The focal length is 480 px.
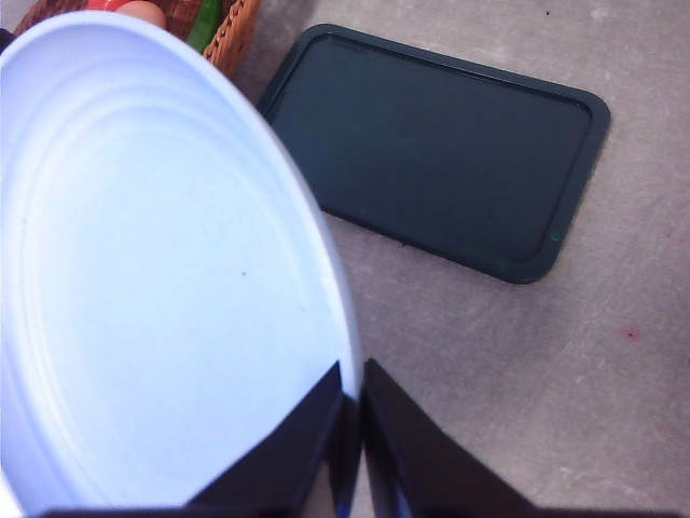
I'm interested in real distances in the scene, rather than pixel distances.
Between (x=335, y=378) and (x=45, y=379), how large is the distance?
0.531 ft

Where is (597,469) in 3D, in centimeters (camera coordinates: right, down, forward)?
(14.5, 12.6, 29.0)

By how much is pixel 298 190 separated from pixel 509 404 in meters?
0.255

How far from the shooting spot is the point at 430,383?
322 millimetres

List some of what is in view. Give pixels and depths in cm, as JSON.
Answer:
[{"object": "light-blue plate", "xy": [162, 280], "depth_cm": 17.5}]

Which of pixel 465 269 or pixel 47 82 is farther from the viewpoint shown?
pixel 465 269

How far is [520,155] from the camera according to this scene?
36.6 centimetres

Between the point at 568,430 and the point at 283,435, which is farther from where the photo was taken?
the point at 568,430

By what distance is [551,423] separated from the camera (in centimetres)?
30.2

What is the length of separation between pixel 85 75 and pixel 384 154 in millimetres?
250

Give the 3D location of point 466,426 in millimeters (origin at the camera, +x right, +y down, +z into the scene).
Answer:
(71, 107, 309)

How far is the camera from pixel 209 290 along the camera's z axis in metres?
0.163

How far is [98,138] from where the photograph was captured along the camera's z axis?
0.576ft

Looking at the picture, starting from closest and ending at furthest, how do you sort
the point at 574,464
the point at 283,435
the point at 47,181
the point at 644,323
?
the point at 283,435 < the point at 47,181 < the point at 574,464 < the point at 644,323

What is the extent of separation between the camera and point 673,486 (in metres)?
0.281

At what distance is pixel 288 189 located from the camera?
109 mm

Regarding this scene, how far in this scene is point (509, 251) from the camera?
34.1 cm

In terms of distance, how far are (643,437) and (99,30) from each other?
0.337m
